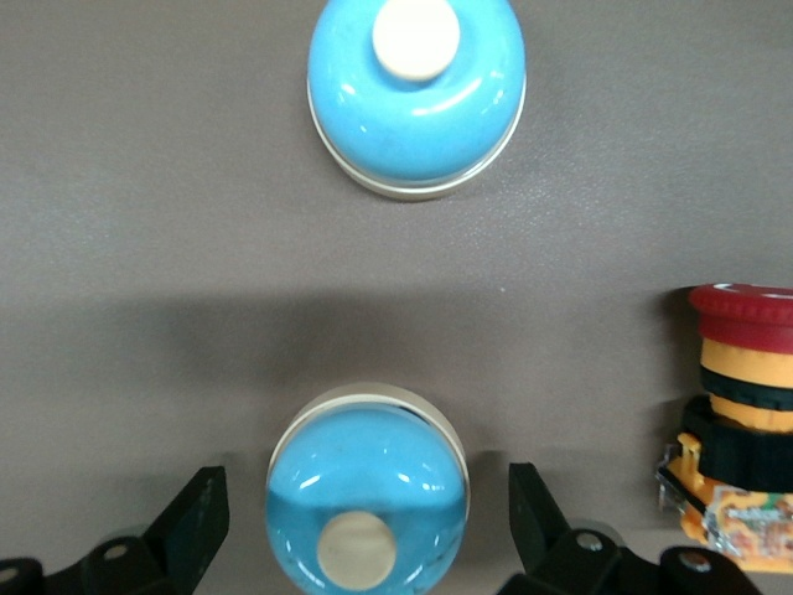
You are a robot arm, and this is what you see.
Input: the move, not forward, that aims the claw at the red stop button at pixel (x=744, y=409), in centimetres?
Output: Right by 10.4 cm, then up by 3.4 cm.
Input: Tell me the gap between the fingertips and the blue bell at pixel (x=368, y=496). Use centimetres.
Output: 4.3 cm.
